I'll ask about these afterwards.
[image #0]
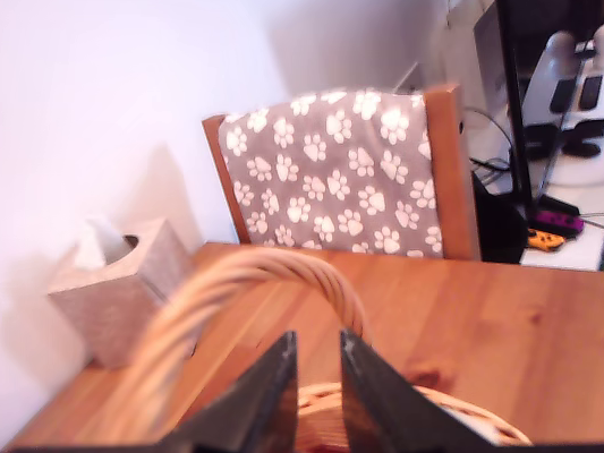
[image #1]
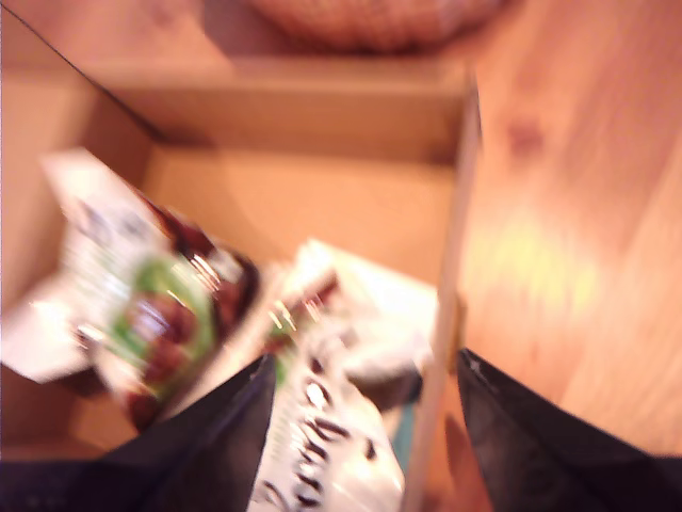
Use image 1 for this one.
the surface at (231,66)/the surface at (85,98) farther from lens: surface at (231,66)
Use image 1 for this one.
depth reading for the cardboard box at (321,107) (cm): 23.0
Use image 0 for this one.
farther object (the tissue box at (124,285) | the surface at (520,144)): surface at (520,144)
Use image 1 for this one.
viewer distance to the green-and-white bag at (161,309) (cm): 23.1
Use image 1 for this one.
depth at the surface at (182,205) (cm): 30.3
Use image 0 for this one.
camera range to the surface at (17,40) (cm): 51.8
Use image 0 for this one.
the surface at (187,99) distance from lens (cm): 70.0
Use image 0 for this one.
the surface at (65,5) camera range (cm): 55.3
